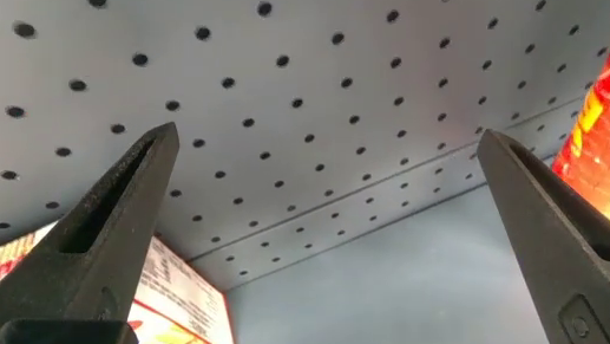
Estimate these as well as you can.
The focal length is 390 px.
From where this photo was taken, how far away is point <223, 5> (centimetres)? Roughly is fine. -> 14 cm
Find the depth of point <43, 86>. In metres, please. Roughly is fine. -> 0.13 m
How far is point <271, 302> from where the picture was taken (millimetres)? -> 269 mm
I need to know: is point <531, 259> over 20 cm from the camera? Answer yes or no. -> no
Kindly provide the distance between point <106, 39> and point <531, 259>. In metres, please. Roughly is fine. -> 0.14 m
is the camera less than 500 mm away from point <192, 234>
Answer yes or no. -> yes
